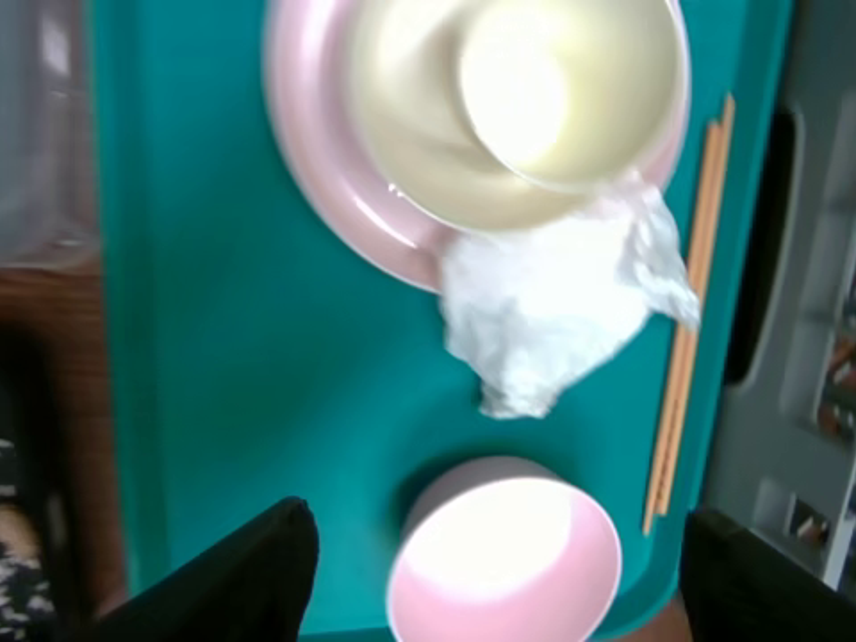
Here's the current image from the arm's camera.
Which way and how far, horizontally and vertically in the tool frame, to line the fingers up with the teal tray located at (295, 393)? It's 10.0cm to the left and 8.4cm down.
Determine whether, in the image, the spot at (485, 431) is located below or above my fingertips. In the image, the spot at (485, 431) is above the fingertips.
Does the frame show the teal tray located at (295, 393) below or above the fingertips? The teal tray located at (295, 393) appears above the fingertips in the frame.
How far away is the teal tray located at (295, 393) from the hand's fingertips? The teal tray is 21.3cm away.
